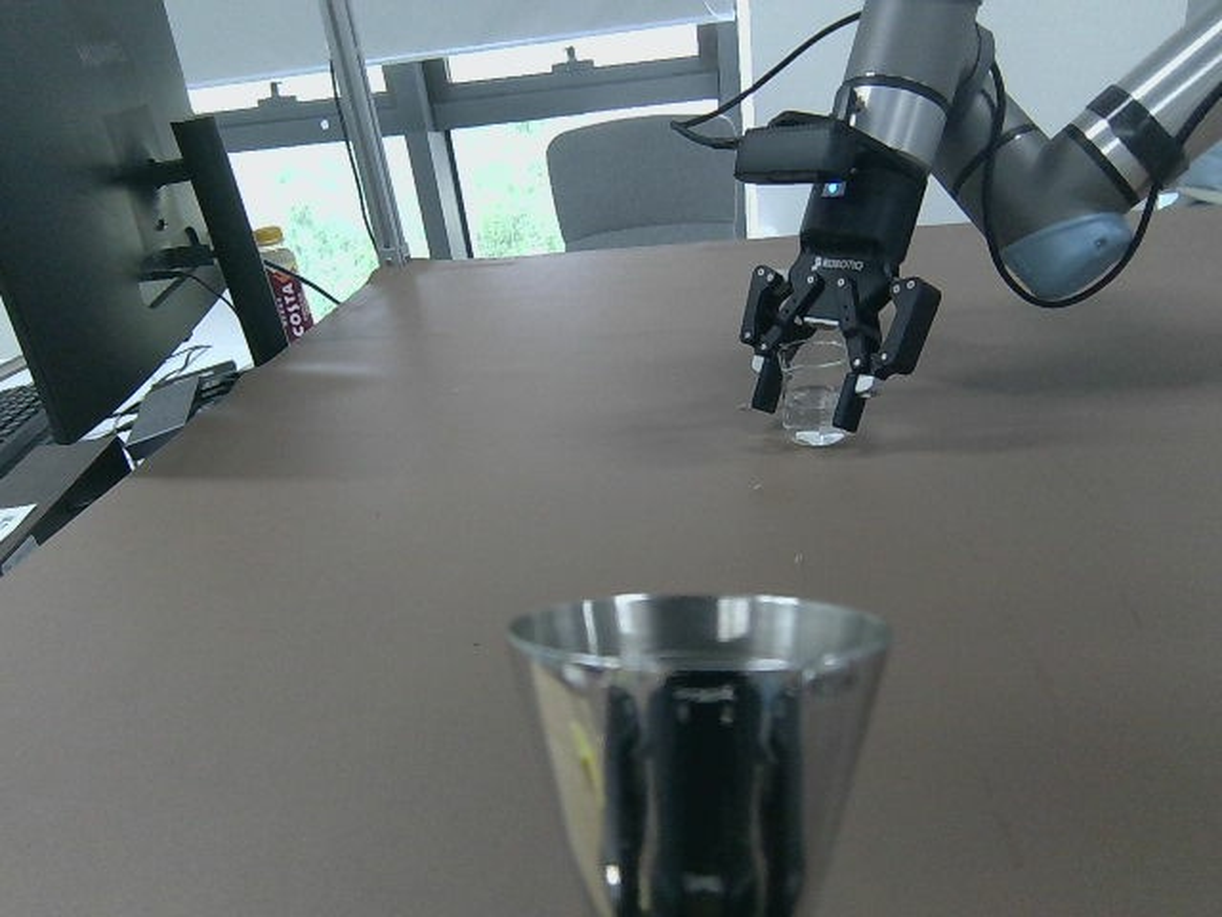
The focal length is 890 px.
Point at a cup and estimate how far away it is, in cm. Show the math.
Location: (816, 363)
Opposite edges: (813, 339), (815, 446)
Size in the image = sqrt((815 - 813)^2 + (446 - 339)^2) = 107 px
Actual size ≈ 7.7 cm
Distance from the camera = focal length * actual size / size in the image = 890 * 7.7 / 107 = 64.0 cm
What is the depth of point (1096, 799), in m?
0.339
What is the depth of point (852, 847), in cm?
33.2
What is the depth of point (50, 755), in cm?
42.4
